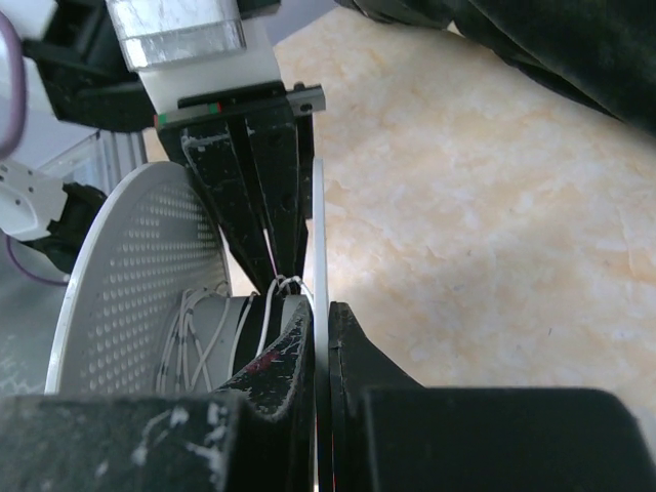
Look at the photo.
### How much distance separates the camera from point 154,95? Measure in cm.
19.8 centimeters

### If I drew a straight line from point 29,219 to point 474,174, how long would it be? Measure in cm.
46.8 centimeters

### If I'm looking through this camera, how far away is point 587,331? Measure in cm.
37.8 centimeters

### What distance separates point 172,152 from point 154,95? Measure in cm.
2.5 centimeters

